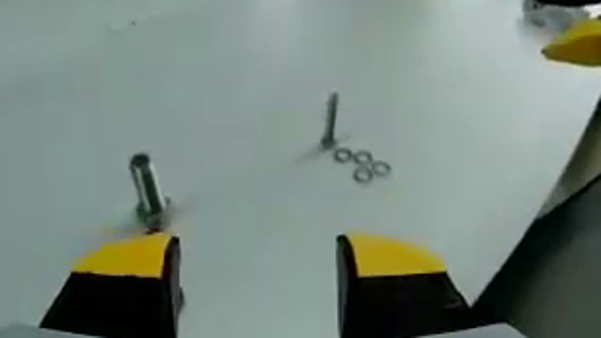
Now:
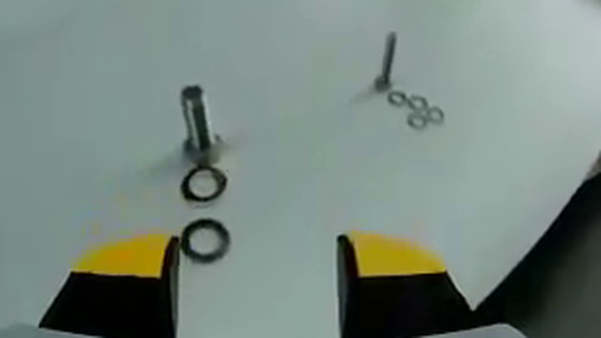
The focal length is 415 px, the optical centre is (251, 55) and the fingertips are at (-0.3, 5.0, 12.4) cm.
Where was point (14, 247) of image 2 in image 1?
out of view
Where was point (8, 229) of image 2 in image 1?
out of view
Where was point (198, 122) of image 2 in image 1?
[147, 187]
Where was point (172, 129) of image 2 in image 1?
[123, 195]
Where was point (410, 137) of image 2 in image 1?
[357, 192]
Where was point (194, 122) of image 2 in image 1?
[144, 187]
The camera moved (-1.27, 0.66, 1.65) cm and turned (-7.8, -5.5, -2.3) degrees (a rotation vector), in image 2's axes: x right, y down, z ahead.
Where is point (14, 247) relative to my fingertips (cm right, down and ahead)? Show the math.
Same point in image 1: out of view, so can't triangulate
Depth ≈ 25.6 cm
Right of the camera ≈ -18.3 cm
Down from the camera ≈ 14.8 cm
From the fingertips = (right, down, depth) - fingertips = (-18.3, 14.8, 25.6) - (-0.3, 5.0, 12.4) = (-18.0, 9.8, 13.2) cm
Would the fingertips close on that exact spot? no
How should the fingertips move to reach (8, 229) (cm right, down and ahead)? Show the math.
Same point in image 1: out of view, so can't triangulate
Depth ≈ 26.8 cm
Right of the camera ≈ -19.4 cm
Down from the camera ≈ 13.9 cm
From the fingertips = (right, down, depth) - fingertips = (-19.4, 13.9, 26.8) - (-0.3, 5.0, 12.4) = (-19.1, 8.9, 14.4) cm
Would the fingertips close on that exact spot? no
